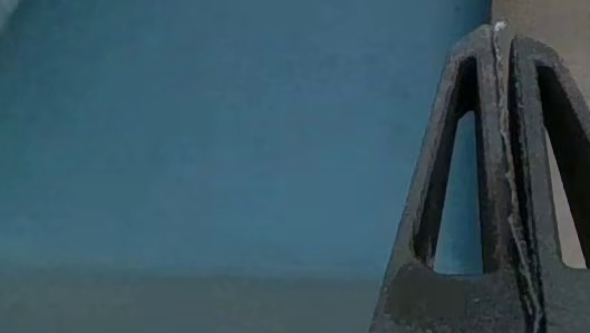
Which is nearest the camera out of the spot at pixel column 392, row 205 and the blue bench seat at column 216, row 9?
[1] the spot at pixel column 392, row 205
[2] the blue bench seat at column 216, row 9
1
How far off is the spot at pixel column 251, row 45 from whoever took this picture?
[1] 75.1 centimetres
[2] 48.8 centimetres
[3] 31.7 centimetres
1
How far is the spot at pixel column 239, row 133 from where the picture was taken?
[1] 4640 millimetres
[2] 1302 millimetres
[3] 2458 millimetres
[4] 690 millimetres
4
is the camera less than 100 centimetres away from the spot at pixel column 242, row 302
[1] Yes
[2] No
1
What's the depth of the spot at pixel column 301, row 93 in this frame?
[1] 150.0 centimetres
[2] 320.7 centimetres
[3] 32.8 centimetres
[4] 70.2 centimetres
4
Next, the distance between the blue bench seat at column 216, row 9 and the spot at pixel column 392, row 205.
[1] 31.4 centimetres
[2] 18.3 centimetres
1
